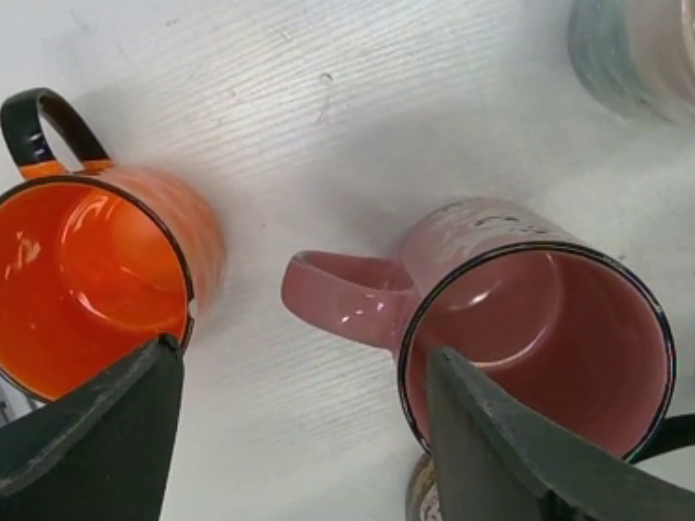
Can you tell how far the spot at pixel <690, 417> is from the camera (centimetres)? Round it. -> 31 centimetres.
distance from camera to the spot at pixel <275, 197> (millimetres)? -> 341 millimetres.
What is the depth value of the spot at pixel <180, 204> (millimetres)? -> 292 millimetres.
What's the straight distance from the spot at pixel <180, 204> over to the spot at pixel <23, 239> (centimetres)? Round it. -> 6 centimetres.
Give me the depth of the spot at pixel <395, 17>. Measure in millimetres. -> 325 millimetres.
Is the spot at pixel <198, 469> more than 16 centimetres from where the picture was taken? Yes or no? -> Yes.
